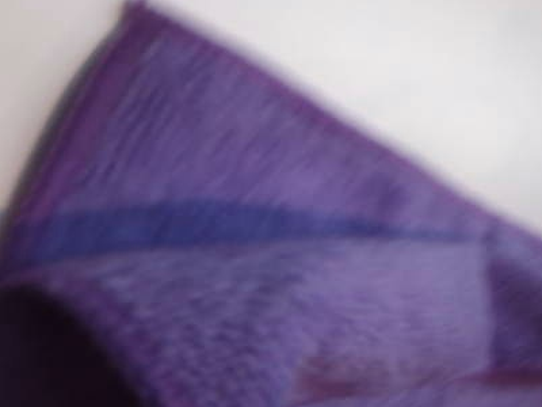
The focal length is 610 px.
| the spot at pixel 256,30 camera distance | 0.133 metres |
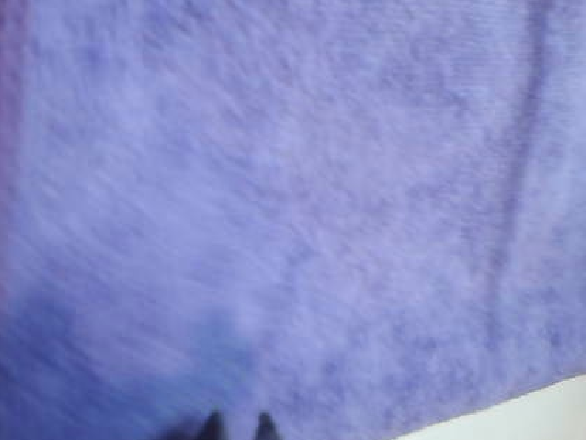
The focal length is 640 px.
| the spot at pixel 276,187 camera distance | 0.145 metres |
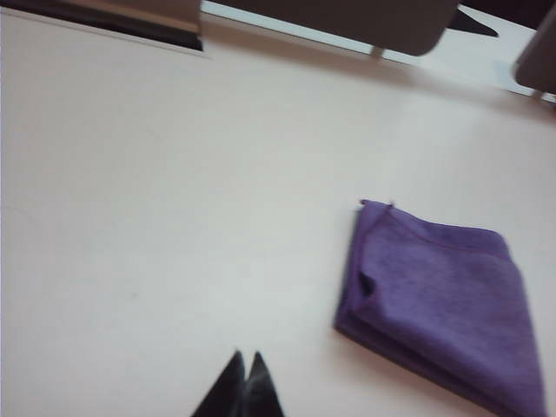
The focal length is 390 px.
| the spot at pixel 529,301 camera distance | 0.357 metres |
